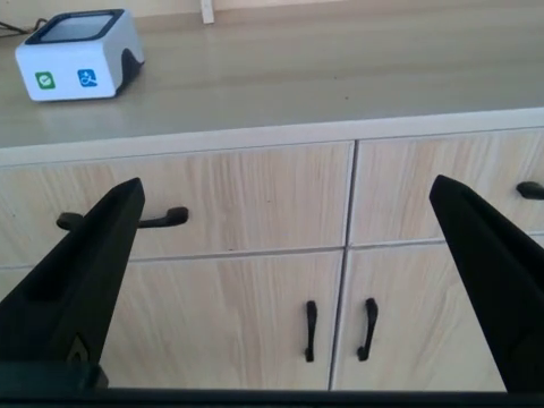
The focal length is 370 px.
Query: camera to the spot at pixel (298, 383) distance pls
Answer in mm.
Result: 609 mm.
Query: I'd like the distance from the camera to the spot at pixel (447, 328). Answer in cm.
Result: 55.4 cm.
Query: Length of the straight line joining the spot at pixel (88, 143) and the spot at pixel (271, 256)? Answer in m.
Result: 0.232 m.
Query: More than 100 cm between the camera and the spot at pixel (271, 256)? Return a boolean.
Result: False
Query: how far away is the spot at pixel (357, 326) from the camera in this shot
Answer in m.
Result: 0.532 m.
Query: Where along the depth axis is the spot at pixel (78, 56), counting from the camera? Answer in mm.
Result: 363 mm.
